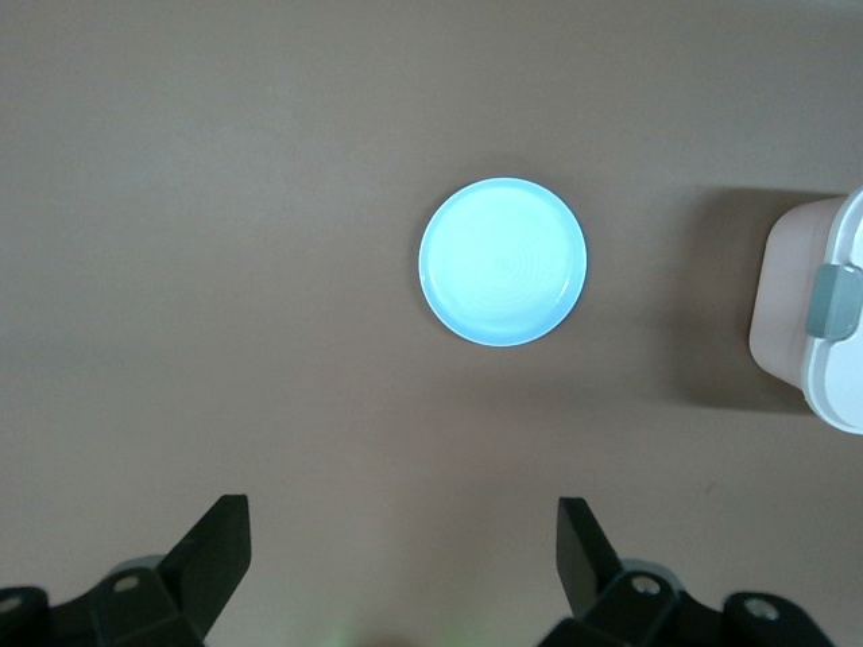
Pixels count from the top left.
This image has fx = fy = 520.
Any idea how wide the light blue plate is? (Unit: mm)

183 mm

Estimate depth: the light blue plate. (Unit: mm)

585 mm

